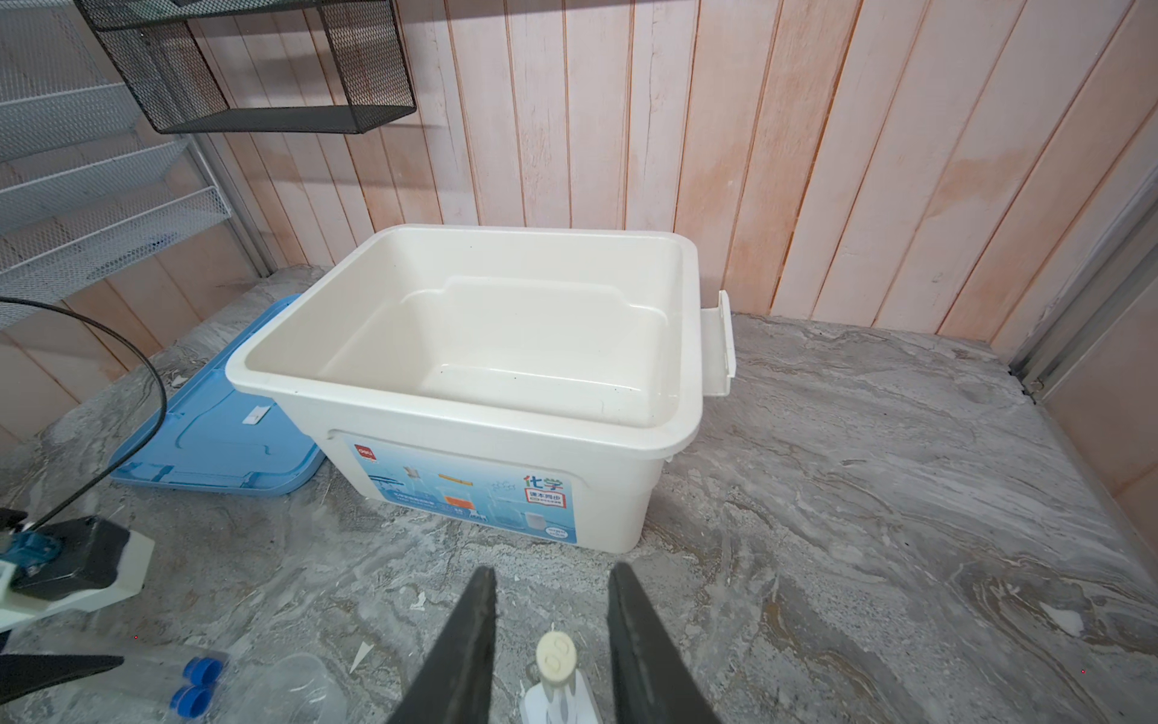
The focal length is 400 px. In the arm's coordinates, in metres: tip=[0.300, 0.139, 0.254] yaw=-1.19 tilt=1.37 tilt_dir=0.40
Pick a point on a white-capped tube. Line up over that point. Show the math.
White-capped tube: pixel (555, 652)
Going straight down, the gripper lands at: (568, 693)
Offset right in the picture ≈ -0.004 m
Offset up in the picture ≈ 0.011 m
Picture right, in the arm's axes = (cos(yaw), sin(yaw)) = (cos(-1.19), sin(-1.19)) = (0.372, -0.928)
Picture up, in the arm's axes = (-sin(yaw), cos(yaw)) = (0.928, 0.372)
Move = offset right × picture right + offset up × picture up = -0.004 × (0.372, -0.928) + 0.011 × (0.928, 0.372) = (0.009, 0.008) m
Goal = tip + move = (0.300, 0.139) + (0.009, 0.008) = (0.309, 0.147) m
Length of the move = √(0.009² + 0.008²) = 0.012 m
Already lined up (within 0.02 m)? 0.012 < 0.02, so yes
